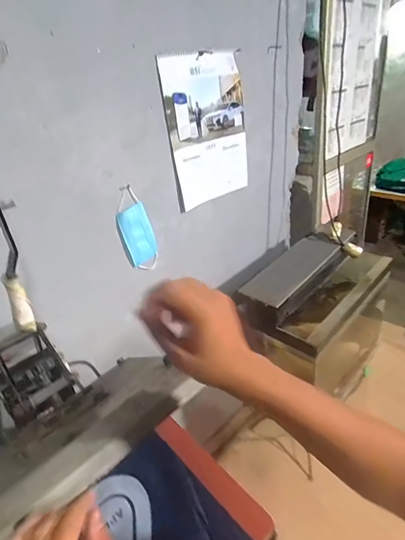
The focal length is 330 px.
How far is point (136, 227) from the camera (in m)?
0.932
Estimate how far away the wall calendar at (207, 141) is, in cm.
102.2
